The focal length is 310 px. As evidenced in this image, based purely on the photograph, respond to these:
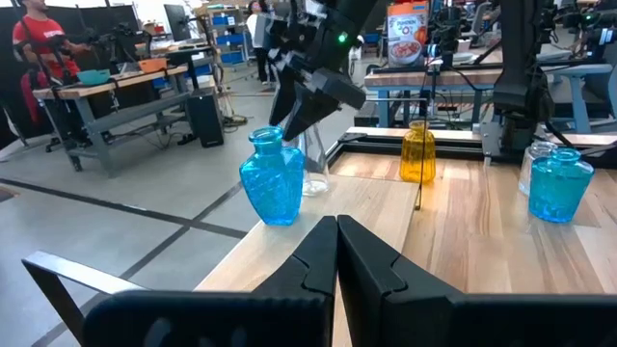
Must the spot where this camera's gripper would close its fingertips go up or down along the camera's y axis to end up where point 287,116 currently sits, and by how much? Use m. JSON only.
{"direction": "up", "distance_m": 0.101}

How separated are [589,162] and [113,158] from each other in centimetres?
393.0

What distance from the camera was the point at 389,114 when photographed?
1.731m

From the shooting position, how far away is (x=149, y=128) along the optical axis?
3.637m

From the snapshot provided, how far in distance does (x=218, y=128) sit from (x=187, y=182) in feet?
3.028

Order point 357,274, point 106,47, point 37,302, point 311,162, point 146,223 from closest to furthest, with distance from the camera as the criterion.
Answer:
point 357,274, point 311,162, point 37,302, point 146,223, point 106,47

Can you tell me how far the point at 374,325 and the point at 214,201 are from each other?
2393mm

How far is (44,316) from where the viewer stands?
1499mm

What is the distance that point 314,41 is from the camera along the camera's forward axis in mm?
349

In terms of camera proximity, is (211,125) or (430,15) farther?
(211,125)

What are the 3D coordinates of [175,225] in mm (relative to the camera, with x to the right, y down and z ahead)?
(-914, 333, 2116)

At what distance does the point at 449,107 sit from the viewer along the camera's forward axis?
10.439 feet

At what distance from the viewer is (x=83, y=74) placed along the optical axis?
2.807 metres

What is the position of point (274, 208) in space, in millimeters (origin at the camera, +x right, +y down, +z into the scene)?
(-49, 45, 428)

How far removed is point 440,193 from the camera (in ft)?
1.809

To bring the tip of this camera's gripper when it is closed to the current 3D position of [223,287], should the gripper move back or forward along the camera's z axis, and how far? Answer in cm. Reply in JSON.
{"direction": "forward", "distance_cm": 22.8}

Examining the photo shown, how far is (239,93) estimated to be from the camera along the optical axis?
529.4 cm

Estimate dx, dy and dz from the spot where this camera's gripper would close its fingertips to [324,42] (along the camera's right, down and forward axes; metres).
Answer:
(0.005, -0.168, 0.239)

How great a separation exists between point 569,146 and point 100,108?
3825 mm

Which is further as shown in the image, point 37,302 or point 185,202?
point 185,202

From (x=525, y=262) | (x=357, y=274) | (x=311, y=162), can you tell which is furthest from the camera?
(x=311, y=162)

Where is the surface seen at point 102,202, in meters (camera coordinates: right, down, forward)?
(-1.693, 0.219, 2.522)

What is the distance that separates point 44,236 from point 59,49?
75.12 inches

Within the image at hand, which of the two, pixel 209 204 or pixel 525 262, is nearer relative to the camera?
pixel 525 262

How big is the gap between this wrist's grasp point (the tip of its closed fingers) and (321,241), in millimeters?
29

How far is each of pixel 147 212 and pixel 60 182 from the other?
143.6 centimetres

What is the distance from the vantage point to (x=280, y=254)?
378mm
